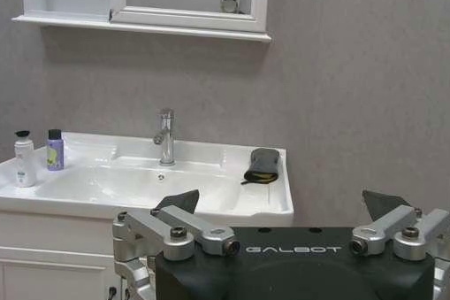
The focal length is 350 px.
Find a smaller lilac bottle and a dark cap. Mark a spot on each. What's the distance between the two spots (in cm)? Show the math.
Smaller lilac bottle: pixel (56, 151), depth ≈ 98.4 cm
Dark cap: pixel (22, 134), depth ≈ 83.5 cm
Offset across the image ≈ 5.8 cm
Depth offset = 98.4 − 83.5 = 14.9 cm
Straight-line distance = √(offset across the image² + depth offset²) = √(5.8² + 14.9²) = 16.0 cm
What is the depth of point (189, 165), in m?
1.139
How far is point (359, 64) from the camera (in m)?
1.110
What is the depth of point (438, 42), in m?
1.087
